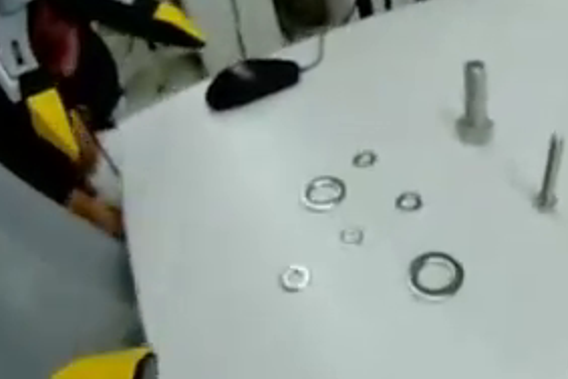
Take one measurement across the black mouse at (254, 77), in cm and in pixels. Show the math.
True size ~ 10.3 cm
Opposite edges: (207, 98), (292, 62)
Size in pixels = sqrt((292 - 207)**2 + (98 - 62)**2) = 92 px
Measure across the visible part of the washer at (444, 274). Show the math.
True size ~ 3.4 cm
Opposite edges: (409, 274), (464, 274)
Size in pixels = 464 - 409 = 55 px
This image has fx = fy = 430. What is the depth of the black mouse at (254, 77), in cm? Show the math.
Distance from the camera = focal length * true size / size in pixels = 430 * 10.3 / 92 = 48.1 cm
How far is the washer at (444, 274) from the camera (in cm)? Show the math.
Distance from the camera = focal length * true size / size in pixels = 430 * 3.4 / 55 = 26.6 cm
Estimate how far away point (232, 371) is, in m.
0.228
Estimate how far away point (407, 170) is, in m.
0.335
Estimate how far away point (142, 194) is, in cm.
36.9
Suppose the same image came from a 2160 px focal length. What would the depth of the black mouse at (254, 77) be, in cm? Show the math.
Distance from the camera = focal length * true size / size in pixels = 2160 * 10.3 / 92 = 241.8 cm
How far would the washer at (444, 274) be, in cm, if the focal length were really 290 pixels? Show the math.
Distance from the camera = focal length * true size / size in pixels = 290 * 3.4 / 55 = 17.9 cm
